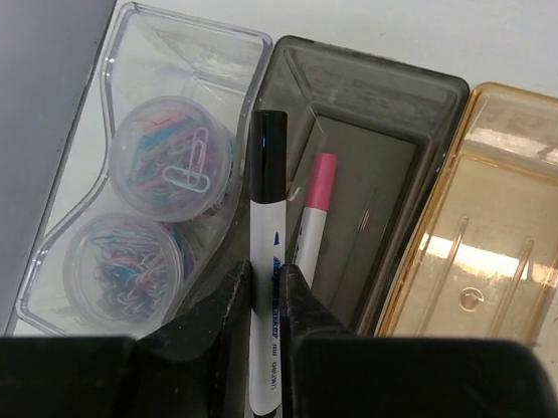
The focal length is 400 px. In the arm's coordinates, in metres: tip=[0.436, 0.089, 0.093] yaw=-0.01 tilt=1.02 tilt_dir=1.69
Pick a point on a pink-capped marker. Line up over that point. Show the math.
Pink-capped marker: pixel (322, 180)
Spot straight below the gripper: (267, 273)
Offset right in the image ≈ 0.015 m
Offset up in the image ≈ 0.049 m
Image right, in the arm's axes = (cos(yaw), sin(yaw)) = (cos(-0.01), sin(-0.01)) = (1.000, -0.010)
Image up, in the arm's axes = (-sin(yaw), cos(yaw)) = (0.010, 1.000)
Move = offset right · image right + offset up · image up = 0.015 · (1.000, -0.010) + 0.049 · (0.010, 1.000) = (0.015, 0.049) m
Goal = tip + move = (0.436, 0.089) + (0.015, 0.049) = (0.451, 0.138) m
Distance to move = √(0.015² + 0.049²) = 0.051 m
Lined up already (within 0.02 m)? 0.051 ≥ 0.02, so no
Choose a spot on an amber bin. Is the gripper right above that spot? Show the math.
Amber bin: pixel (507, 260)
Spot straight below the gripper: (267, 273)
Offset right in the image ≈ 0.106 m
Offset up in the image ≈ 0.007 m
Image right, in the arm's axes = (cos(yaw), sin(yaw)) = (cos(-0.01), sin(-0.01)) = (1.000, -0.010)
Image up, in the arm's axes = (-sin(yaw), cos(yaw)) = (0.010, 1.000)
Move = offset right · image right + offset up · image up = 0.106 · (1.000, -0.010) + 0.007 · (0.010, 1.000) = (0.106, 0.006) m
Goal = tip + move = (0.436, 0.089) + (0.106, 0.006) = (0.542, 0.095) m
Distance to move = √(0.106² + 0.006²) = 0.106 m
Lined up (within 0.02 m)? 0.106 ≥ 0.02, so no
